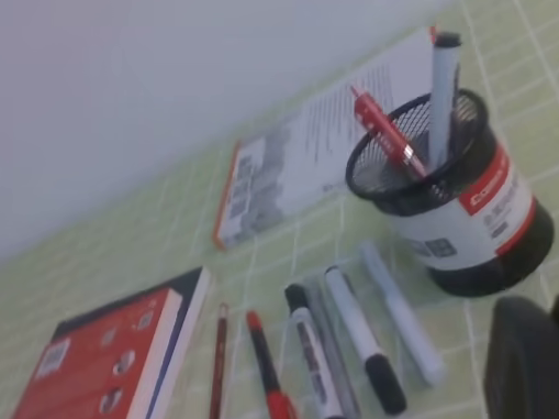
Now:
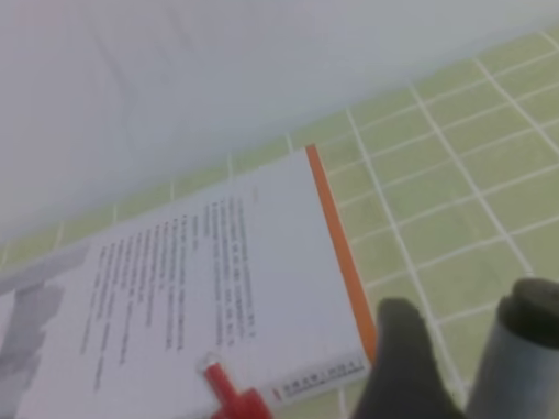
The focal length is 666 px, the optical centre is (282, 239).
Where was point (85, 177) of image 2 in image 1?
[294, 68]
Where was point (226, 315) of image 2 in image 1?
hidden
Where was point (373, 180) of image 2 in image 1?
[471, 35]
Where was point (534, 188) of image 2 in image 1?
out of view
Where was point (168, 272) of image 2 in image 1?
[348, 107]
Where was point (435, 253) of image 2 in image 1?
[498, 67]
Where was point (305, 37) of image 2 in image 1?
out of view
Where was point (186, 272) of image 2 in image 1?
hidden
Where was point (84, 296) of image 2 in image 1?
[303, 129]
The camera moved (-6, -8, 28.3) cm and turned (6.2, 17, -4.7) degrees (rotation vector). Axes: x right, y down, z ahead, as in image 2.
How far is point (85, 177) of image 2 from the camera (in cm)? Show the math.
In image 1: (294, 68)
Lens distortion: small
With the camera's turn undone = (294, 68) rotated by (-6.2, -17, 4.7) degrees = (105, 132)
Disparity in y = 132 - 177 = -45 px
Pixels from centre = 132 - 239 = -107 px
Depth = (focal length × move down - pixels from centre × move ahead) / disparity = (666 × (-8) - (-107) × 28.3) / (-45) = (-5328 - (-3028.1)) / (-45) = -2299.9 / (-45) = 51.1 cm
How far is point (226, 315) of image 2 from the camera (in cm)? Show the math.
In image 1: hidden, so can't triangulate
Estimated depth ≈ 33.3 cm
